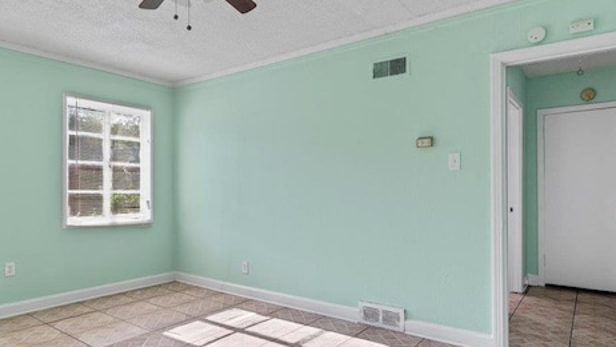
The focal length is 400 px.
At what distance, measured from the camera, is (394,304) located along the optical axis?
11.4ft

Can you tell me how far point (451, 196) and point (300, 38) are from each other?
6.37ft

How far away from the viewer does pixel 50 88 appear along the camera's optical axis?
4.10 m

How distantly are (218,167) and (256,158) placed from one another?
2.10ft

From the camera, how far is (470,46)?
125 inches

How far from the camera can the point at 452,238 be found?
10.5 feet

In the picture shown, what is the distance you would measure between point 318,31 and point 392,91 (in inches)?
33.3

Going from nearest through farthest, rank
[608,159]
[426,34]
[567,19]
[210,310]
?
[567,19], [426,34], [210,310], [608,159]

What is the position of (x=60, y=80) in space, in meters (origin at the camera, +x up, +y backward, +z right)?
(0.98, -4.19, -2.62)

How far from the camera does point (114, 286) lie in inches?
179

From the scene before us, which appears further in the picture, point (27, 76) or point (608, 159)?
point (608, 159)

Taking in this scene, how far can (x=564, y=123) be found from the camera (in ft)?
16.2

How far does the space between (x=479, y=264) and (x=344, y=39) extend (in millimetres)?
2256

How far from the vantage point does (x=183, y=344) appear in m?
3.10

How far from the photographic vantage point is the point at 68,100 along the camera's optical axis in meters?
4.25

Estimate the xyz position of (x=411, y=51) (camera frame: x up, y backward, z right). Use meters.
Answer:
(1.02, -3.45, 0.86)

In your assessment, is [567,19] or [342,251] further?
[342,251]

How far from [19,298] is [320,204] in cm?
308

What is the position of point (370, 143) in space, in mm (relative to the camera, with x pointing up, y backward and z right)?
(266, -3655, 552)

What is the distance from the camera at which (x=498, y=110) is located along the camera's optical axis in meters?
3.03

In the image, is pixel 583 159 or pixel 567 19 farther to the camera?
pixel 583 159

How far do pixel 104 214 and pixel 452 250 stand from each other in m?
3.75

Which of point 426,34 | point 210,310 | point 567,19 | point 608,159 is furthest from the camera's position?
point 608,159
